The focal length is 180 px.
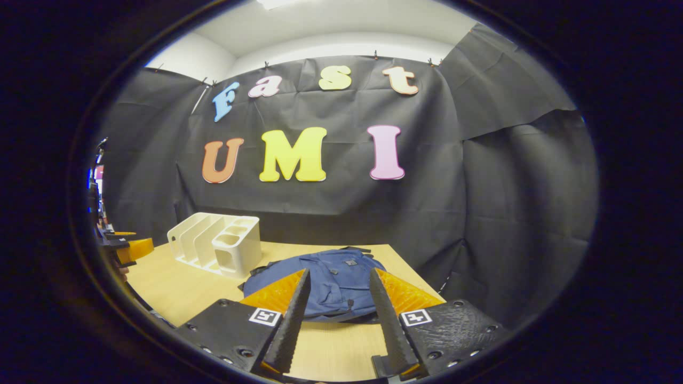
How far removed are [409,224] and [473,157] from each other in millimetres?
505

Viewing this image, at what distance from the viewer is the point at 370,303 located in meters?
0.323

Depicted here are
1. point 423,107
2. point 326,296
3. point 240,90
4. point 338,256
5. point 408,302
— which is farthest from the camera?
point 240,90

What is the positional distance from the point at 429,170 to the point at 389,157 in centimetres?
20.9

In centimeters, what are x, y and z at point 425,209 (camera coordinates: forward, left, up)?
(77.5, -41.9, -0.6)

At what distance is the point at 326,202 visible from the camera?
80.3 cm

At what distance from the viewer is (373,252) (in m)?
0.767

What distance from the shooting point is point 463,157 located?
68.0cm

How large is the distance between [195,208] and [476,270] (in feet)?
5.358

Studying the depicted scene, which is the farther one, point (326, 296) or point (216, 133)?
point (216, 133)

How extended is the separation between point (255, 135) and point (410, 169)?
0.839m

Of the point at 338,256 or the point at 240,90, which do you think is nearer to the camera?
the point at 338,256

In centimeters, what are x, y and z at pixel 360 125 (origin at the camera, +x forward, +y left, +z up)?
(77.8, -11.3, 46.8)

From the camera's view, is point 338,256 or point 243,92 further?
point 243,92

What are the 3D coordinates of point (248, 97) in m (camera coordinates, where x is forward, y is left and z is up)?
(0.805, 0.583, 0.815)

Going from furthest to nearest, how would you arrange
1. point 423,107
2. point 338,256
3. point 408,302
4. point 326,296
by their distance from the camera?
point 423,107, point 338,256, point 326,296, point 408,302

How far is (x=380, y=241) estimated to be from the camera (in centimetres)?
85.8

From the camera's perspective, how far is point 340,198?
796mm

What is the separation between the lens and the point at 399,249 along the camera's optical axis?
0.836m

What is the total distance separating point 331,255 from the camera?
50.3cm

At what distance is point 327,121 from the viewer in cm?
79.6

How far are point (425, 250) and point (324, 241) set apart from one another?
1.682 ft

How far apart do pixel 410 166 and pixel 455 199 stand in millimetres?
288
